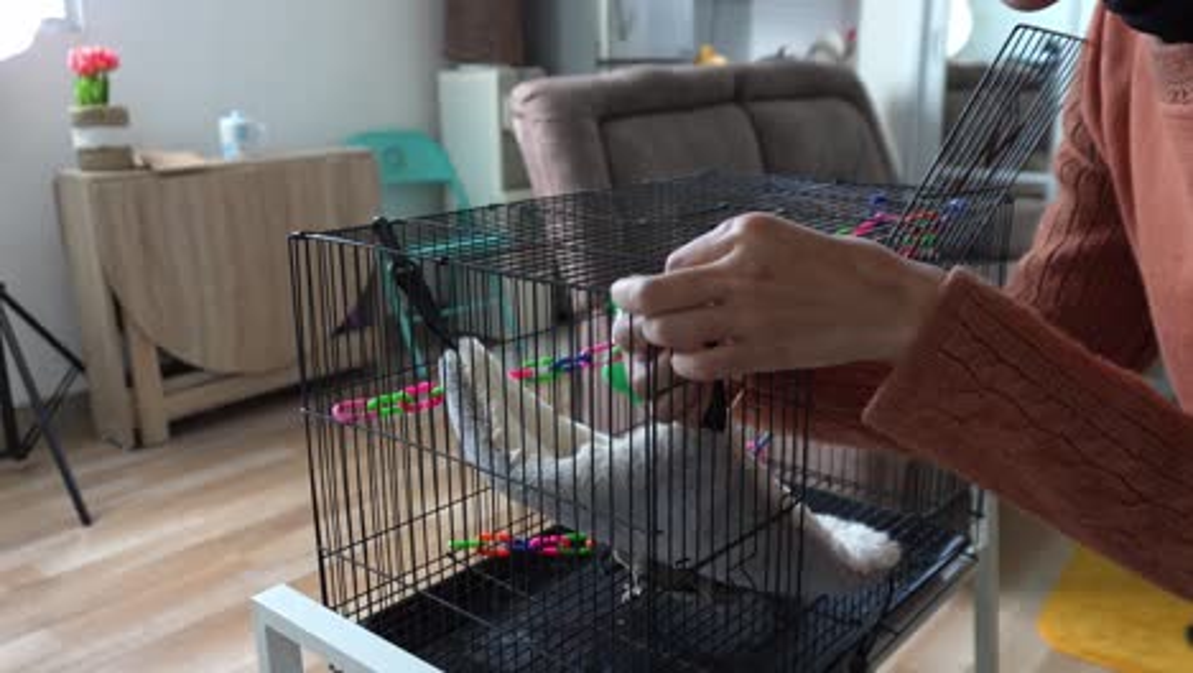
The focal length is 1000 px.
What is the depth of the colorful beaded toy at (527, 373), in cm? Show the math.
Edge pixels: (332, 404), (627, 373)
Real size ≈ 30.2 cm
Size in pixels = √((627 - 332)² + (404 - 373)²) = 297 px
Distance = focal length × real size / size in pixels = 1000 × 30.2 / 297 = 101.7 cm
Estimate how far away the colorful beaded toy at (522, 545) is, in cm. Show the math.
Edge pixels: (450, 545), (594, 545)
Real size ≈ 16.4 cm
Size in pixels = 594 - 450 = 144 px
Distance = focal length × real size / size in pixels = 1000 × 16.4 / 144 = 113.9 cm
